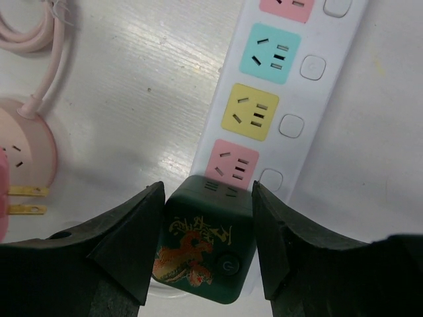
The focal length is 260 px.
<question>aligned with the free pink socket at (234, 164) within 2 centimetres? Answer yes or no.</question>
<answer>No.</answer>
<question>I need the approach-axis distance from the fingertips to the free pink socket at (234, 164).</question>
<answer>3.9 centimetres.</answer>
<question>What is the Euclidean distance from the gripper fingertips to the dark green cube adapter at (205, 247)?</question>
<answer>3.2 centimetres.</answer>
